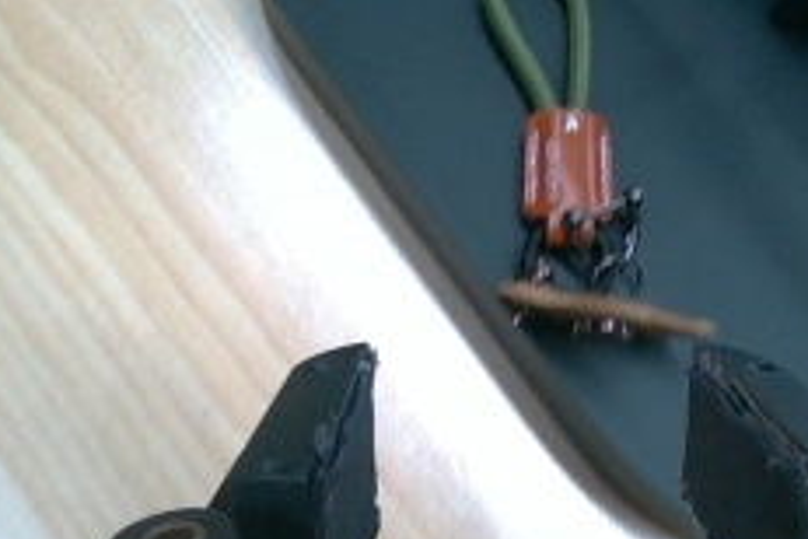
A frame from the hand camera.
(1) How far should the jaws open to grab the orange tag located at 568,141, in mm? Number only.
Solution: 24
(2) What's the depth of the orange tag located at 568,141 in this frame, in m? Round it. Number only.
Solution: 0.22
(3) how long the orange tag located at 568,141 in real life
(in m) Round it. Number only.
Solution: 0.04
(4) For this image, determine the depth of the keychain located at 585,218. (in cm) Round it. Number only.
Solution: 22
